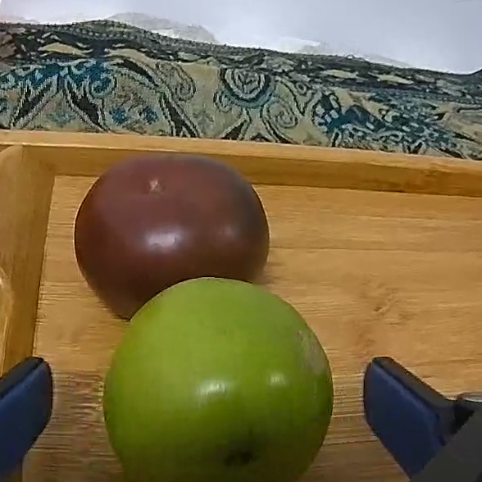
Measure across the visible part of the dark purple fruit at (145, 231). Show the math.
Physical size ≈ 6.3 cm
Opposite edges: (75, 252), (259, 199)
Apparent size = √((259 - 75)² + (252 - 199)²) = 191 px
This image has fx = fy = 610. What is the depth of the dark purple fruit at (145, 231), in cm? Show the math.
Distance from the camera = focal length · physical size / apparent size = 610 · 6.3 / 191 = 20.1 cm
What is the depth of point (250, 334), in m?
0.127
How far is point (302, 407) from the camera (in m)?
0.125
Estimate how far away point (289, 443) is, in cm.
12.5
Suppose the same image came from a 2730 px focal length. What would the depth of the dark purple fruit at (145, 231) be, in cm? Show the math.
Distance from the camera = focal length · physical size / apparent size = 2730 · 6.3 / 191 = 90.0 cm
